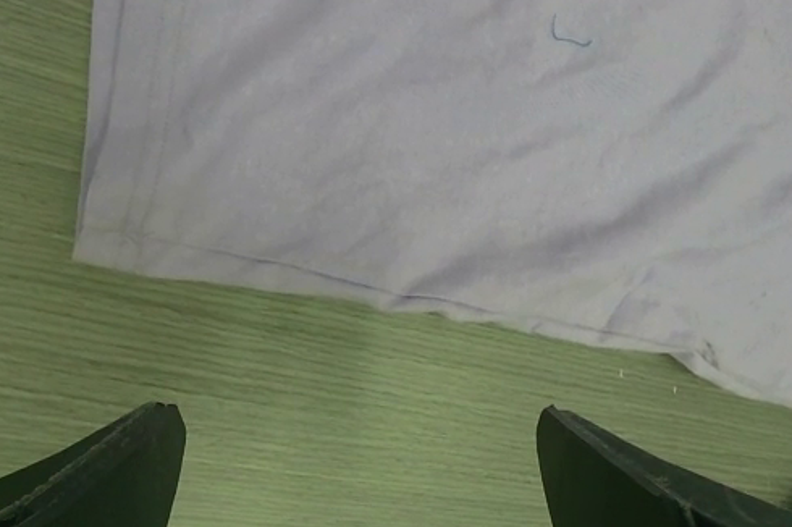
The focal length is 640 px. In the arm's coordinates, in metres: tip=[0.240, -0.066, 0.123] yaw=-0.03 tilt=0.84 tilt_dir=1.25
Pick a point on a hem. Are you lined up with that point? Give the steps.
Hem: pixel (338, 283)
Going straight down, the gripper lands at: (276, 365)
Error right in the picture ~ 0.024 m
Error up in the picture ~ 0.032 m
Picture right, in the arm's axes = (cos(yaw), sin(yaw)) = (cos(-0.03), sin(-0.03)) = (1.000, -0.030)
Picture up, in the arm's axes = (-sin(yaw), cos(yaw)) = (0.030, 1.000)
Move = error right * picture right + error up * picture up = 0.024 * (1.000, -0.030) + 0.032 * (0.030, 1.000) = (0.025, 0.031) m
Target = tip + move = (0.240, -0.066) + (0.025, 0.031) = (0.265, -0.035) m
Length of the move = sqrt(0.025**2 + 0.031**2) = 0.040 m
Lined up (within 0.02 m)? 0.040 >= 0.02, so no
